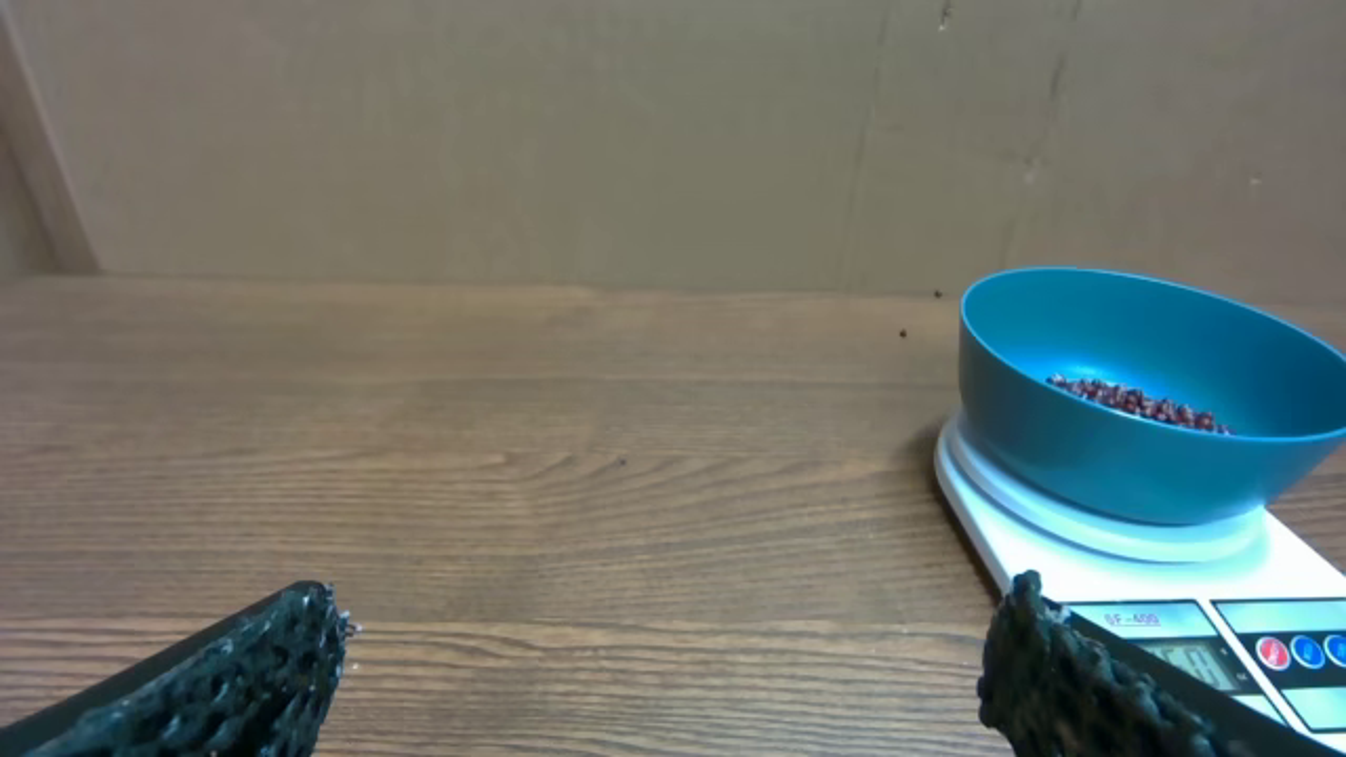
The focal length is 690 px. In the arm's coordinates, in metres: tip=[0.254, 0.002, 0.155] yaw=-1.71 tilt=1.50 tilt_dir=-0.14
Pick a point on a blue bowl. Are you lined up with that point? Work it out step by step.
Blue bowl: at (1143, 333)
Where the gripper would land if lowered straight down: below the image
Gap right in the image ≈ 0.271 m
Gap up in the image ≈ 0.285 m
Image right, in the arm's axes = (cos(yaw), sin(yaw)) = (cos(-1.71), sin(-1.71)) = (-0.139, -0.990)
Image up, in the arm's axes = (-sin(yaw), cos(yaw)) = (0.990, -0.139)
Move = gap right * image right + gap up * image up = 0.271 * (-0.139, -0.990) + 0.285 * (0.990, -0.139) = (0.244, -0.308) m
Target = tip + move = (0.254, 0.002) + (0.244, -0.308) = (0.498, -0.306) m
Distance to move = sqrt(0.244^2 + (-0.308)^2) = 0.393 m
Lined up (within 0.02 m)? 0.393 >= 0.02, so no
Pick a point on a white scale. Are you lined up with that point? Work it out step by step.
White scale: at (1216, 591)
Where the gripper would land if lowered straight down: below the image
Gap right in the image ≈ 0.242 m
Gap up in the image ≈ 0.144 m
Image right, in the arm's axes = (cos(yaw), sin(yaw)) = (cos(-1.71), sin(-1.71)) = (-0.139, -0.990)
Image up, in the arm's axes = (-sin(yaw), cos(yaw)) = (0.990, -0.139)
Move = gap right * image right + gap up * image up = 0.242 * (-0.139, -0.990) + 0.144 * (0.990, -0.139) = (0.109, -0.260) m
Target = tip + move = (0.254, 0.002) + (0.109, -0.260) = (0.363, -0.258) m
Distance to move = sqrt(0.109^2 + (-0.260)^2) = 0.282 m
Lined up (within 0.02 m)? 0.282 >= 0.02, so no
